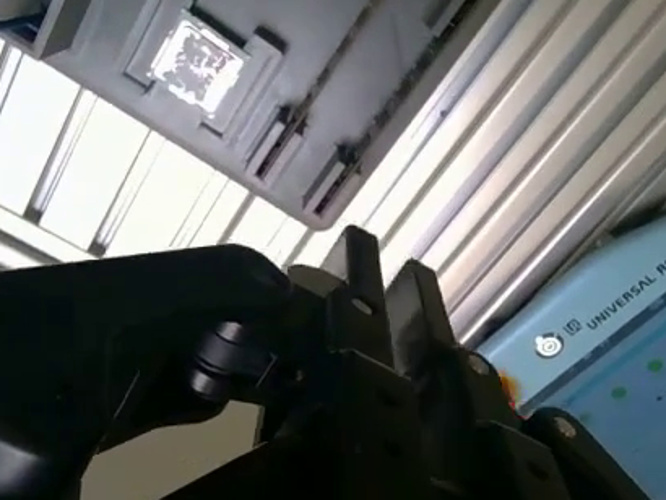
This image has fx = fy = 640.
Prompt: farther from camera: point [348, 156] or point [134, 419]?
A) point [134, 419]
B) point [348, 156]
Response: B) point [348, 156]

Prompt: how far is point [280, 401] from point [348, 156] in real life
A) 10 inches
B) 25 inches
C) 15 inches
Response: A) 10 inches

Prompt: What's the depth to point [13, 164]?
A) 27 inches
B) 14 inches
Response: B) 14 inches

